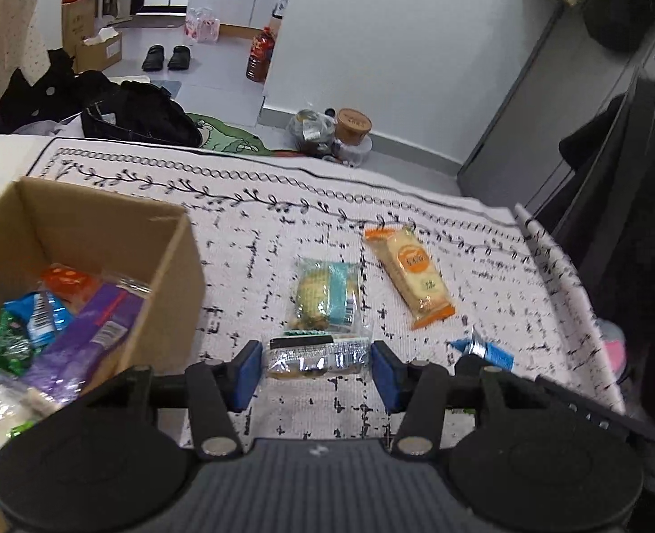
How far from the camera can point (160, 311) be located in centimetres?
14.1

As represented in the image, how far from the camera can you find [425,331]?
271 mm

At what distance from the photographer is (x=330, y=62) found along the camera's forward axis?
40.63 inches

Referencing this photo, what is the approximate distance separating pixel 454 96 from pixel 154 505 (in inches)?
53.82

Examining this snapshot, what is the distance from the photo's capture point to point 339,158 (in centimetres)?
115.6

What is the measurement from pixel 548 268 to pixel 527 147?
84.9 centimetres

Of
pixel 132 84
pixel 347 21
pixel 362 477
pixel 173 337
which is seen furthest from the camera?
pixel 347 21

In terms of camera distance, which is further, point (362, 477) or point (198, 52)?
point (198, 52)

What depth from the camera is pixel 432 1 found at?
2.659 ft

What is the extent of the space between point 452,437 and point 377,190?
10.24 inches

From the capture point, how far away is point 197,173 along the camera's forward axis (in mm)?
317

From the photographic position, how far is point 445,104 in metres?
1.129

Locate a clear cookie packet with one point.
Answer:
(316, 358)

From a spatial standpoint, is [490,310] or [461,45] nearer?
[490,310]

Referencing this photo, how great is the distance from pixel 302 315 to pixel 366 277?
2.99 inches

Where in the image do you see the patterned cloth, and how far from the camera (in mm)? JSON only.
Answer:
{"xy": [411, 202], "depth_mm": 362}

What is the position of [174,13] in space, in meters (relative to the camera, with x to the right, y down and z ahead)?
(-1.224, -2.075, 1.921)

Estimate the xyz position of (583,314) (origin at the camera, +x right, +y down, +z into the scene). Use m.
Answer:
(0.283, 0.052, 0.285)

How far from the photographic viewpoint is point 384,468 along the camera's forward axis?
53 millimetres
